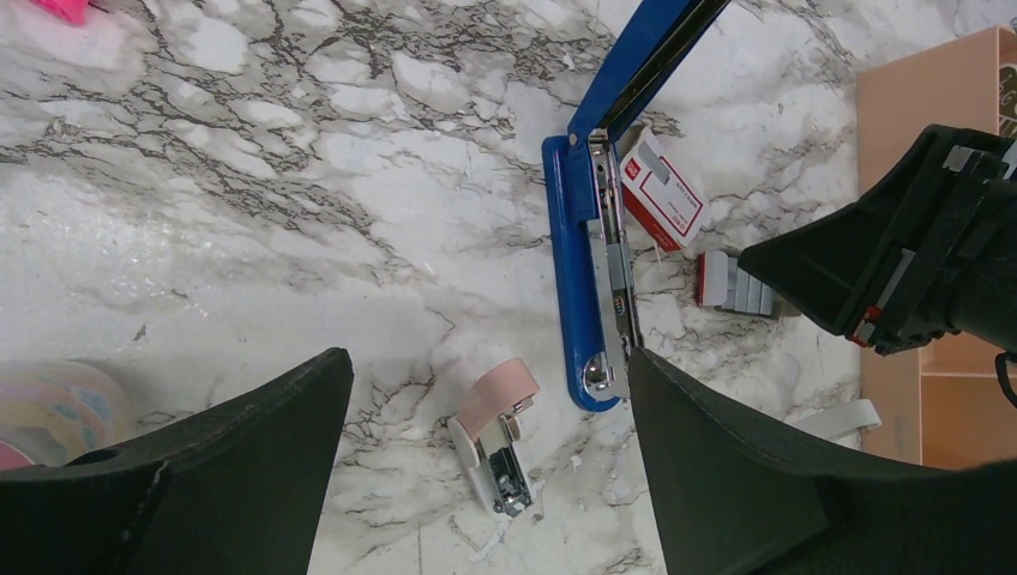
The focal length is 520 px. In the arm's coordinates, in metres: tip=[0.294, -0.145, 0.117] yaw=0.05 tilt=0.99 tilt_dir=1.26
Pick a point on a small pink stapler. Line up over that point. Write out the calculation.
Small pink stapler: at (499, 395)
Spot straight below the gripper: (389, 340)
Offset right in the image ≈ 0.023 m
Offset up in the image ≈ -0.017 m
Image right, in the arm's axes = (cos(yaw), sin(yaw)) = (cos(0.05), sin(0.05)) = (0.999, 0.050)
Image up, in the arm's axes = (-sin(yaw), cos(yaw)) = (-0.050, 0.999)
Move = offset right × image right + offset up × image up = 0.023 × (0.999, 0.050) + (-0.017) × (-0.050, 0.999) = (0.024, -0.016) m
Goal = tip + move = (0.294, -0.145) + (0.024, -0.016) = (0.318, -0.161) m
Length of the move = √(0.024² + (-0.016)²) = 0.029 m
Lined up already (within 0.02 m)? 0.029 ≥ 0.02, so no
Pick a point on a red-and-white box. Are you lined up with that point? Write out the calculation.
Red-and-white box: at (666, 204)
Spot straight below the gripper: (389, 340)
Offset right in the image ≈ 0.156 m
Offset up in the image ≈ 0.075 m
Image right, in the arm's axes = (cos(yaw), sin(yaw)) = (cos(0.05), sin(0.05)) = (0.999, 0.050)
Image up, in the arm's axes = (-sin(yaw), cos(yaw)) = (-0.050, 0.999)
Move = offset right × image right + offset up × image up = 0.156 × (0.999, 0.050) + 0.075 × (-0.050, 0.999) = (0.152, 0.083) m
Goal = tip + move = (0.294, -0.145) + (0.152, 0.083) = (0.446, -0.062) m
Length of the move = √(0.152² + 0.083²) = 0.173 m
Lined up (within 0.02 m)? 0.173 ≥ 0.02, so no
